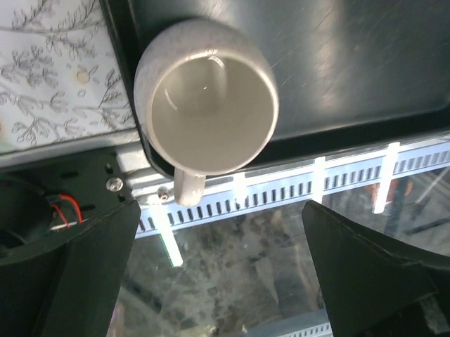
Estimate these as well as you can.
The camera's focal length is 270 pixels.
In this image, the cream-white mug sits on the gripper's left.
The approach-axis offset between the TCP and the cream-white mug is 11.5 cm.
